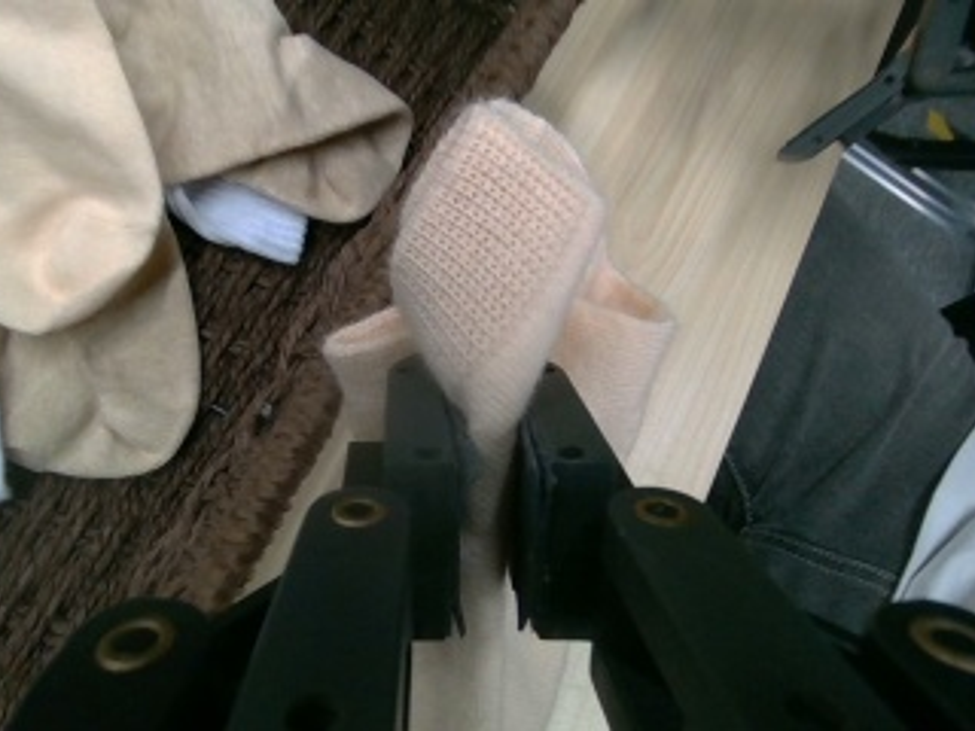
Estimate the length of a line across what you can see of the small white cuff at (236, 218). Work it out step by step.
Physical span ≈ 1.9 cm
Endpoints: (228, 244), (247, 189)
Apparent span = √((247 - 228)² + (244 - 189)²) = 58 px
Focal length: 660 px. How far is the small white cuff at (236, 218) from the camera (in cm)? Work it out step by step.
Depth = focal length × physical span / apparent span = 660 × 1.9 / 58 = 21.6 cm
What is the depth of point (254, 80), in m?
0.204
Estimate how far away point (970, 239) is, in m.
1.163
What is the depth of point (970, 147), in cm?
108.6
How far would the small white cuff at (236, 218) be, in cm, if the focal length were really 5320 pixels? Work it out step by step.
Depth = focal length × physical span / apparent span = 5320 × 1.9 / 58 = 174.3 cm
